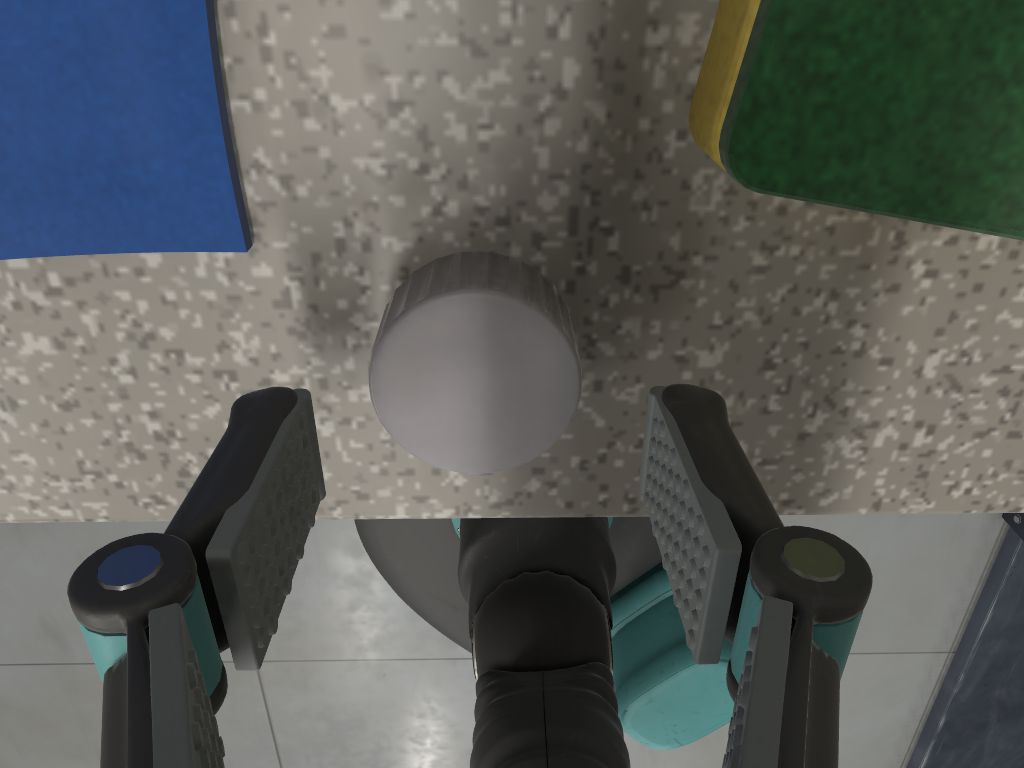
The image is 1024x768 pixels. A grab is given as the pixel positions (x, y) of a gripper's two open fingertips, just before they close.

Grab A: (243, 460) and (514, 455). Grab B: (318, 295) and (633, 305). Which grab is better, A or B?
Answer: B

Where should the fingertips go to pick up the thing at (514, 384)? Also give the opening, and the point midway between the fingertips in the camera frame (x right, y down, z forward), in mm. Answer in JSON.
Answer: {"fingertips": [[328, 341], [622, 355]], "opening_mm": 66, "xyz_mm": [-8, -8, 169]}

